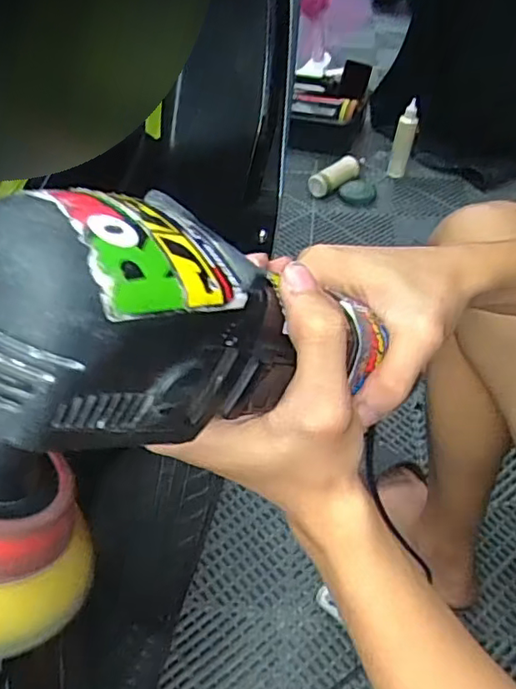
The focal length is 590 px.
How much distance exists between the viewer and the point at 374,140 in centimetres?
170.9

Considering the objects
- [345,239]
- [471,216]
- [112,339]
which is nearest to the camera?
[112,339]

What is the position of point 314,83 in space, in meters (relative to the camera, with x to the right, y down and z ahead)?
(0.168, -0.772, 1.737)

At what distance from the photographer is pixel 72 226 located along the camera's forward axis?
0.155 m

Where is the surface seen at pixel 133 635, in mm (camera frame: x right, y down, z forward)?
(-91, 212, 432)

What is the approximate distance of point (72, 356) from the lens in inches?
5.87

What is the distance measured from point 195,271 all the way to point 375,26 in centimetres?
277.1

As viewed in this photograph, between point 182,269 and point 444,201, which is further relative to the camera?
point 444,201

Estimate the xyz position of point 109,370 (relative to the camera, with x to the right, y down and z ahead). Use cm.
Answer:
(-4.0, 0.7, 15.6)

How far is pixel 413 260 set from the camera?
1.092 feet

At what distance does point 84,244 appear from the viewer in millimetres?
152

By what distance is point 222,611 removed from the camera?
80.5 centimetres

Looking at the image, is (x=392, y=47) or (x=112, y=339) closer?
(x=112, y=339)

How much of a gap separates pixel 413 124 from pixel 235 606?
1284 millimetres

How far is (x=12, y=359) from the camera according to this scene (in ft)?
0.486

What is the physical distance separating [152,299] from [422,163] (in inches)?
65.36

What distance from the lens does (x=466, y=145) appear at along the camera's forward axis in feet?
5.339

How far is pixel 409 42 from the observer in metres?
1.603

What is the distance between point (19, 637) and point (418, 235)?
1431 millimetres

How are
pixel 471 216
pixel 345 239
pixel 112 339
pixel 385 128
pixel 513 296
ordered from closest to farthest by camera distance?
pixel 112 339
pixel 513 296
pixel 471 216
pixel 345 239
pixel 385 128

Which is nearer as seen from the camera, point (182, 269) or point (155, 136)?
point (182, 269)

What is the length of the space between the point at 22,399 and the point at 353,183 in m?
1.546

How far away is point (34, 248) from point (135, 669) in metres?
0.357
